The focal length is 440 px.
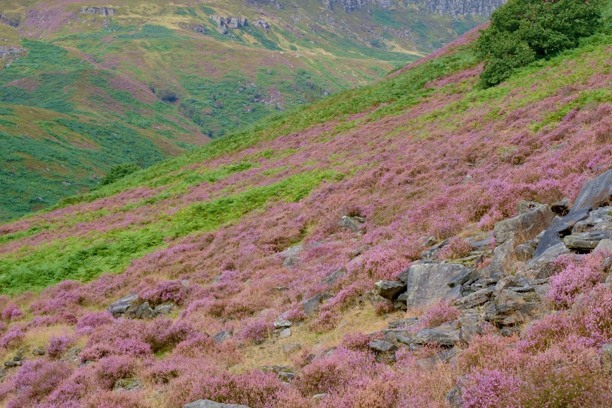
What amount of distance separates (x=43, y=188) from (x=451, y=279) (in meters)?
87.2

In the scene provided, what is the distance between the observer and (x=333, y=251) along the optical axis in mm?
15787

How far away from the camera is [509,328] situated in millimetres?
6267

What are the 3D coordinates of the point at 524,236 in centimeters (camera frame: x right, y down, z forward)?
(477, 72, 917)

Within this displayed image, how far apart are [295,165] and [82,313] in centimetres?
1738

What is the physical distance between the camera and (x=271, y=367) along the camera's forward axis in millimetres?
8545

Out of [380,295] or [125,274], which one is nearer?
[380,295]

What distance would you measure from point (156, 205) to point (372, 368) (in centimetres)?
2794

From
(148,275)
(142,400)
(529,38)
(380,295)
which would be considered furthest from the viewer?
(529,38)

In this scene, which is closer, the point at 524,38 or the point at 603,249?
the point at 603,249

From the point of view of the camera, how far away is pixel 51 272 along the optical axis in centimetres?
2229

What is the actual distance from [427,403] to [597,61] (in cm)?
2551

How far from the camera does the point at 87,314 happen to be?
16.6 m

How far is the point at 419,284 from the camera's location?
9568 mm

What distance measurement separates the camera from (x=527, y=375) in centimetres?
443

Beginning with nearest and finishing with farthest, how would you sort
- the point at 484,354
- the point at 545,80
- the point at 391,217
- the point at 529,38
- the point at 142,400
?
the point at 484,354
the point at 142,400
the point at 391,217
the point at 545,80
the point at 529,38

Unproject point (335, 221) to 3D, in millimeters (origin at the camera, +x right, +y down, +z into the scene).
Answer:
(1289, 743, 18420)

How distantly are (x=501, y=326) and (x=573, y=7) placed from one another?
3183 cm

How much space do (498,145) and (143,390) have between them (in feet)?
52.8

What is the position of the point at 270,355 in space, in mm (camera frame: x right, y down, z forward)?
(-762, 3379, 9856)

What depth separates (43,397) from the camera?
9429 mm

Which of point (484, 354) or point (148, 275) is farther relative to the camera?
point (148, 275)

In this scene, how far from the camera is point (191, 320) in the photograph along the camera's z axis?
1358 centimetres
